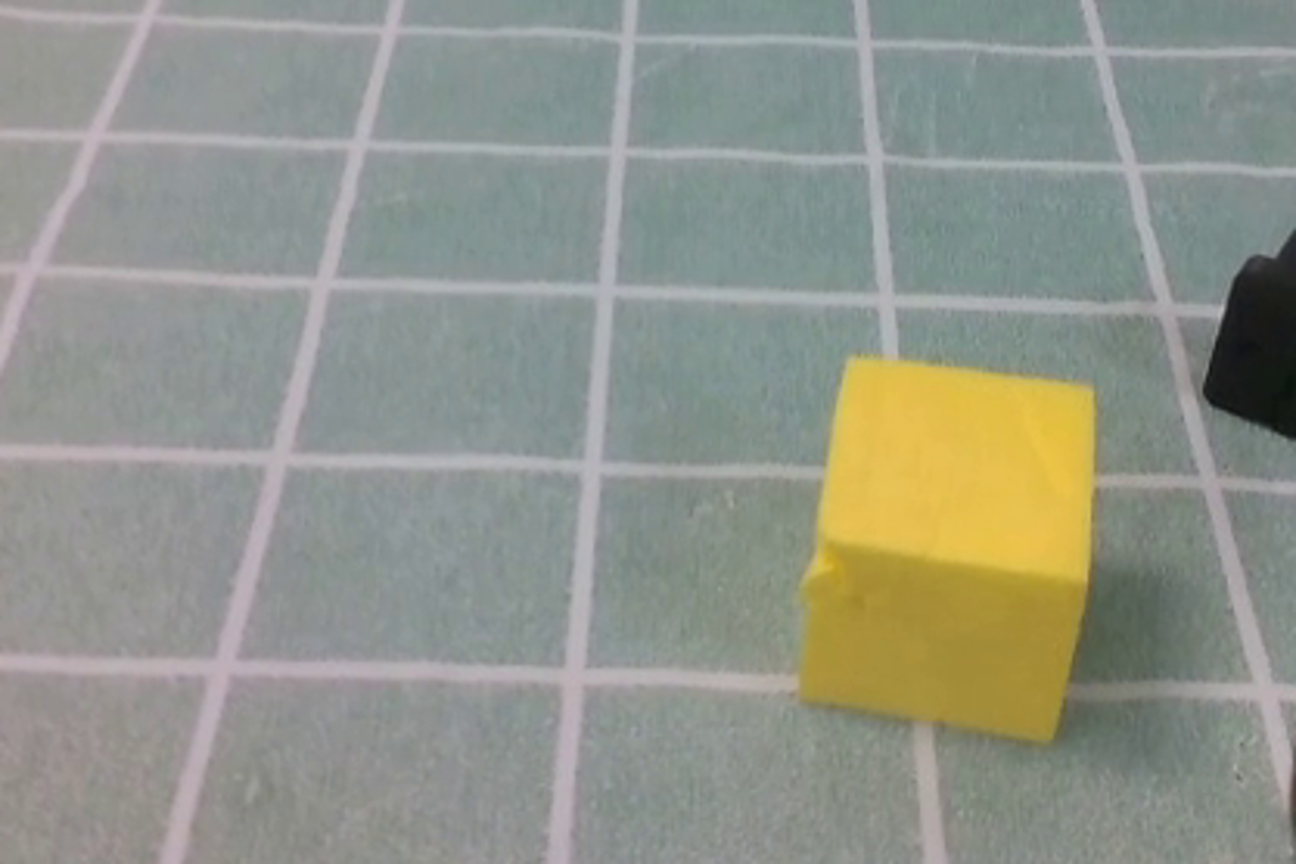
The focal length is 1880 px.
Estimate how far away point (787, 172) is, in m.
0.352
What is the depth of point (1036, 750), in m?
0.256
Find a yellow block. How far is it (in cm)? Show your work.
Location: (952, 548)
Endpoints: (921, 720), (985, 372)
Apparent size = √((985 - 921)² + (720 - 372)²) = 354 px
Actual size ≈ 4.8 cm
Depth = focal length · actual size / apparent size = 1880 · 4.8 / 354 = 25.5 cm
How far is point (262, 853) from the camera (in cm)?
24.0
